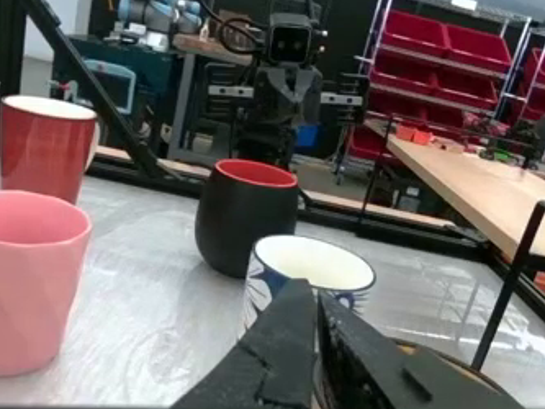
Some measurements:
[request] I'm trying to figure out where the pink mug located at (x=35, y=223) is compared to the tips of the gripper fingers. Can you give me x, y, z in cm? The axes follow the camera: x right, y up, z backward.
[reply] -16.6, 0.8, -26.6
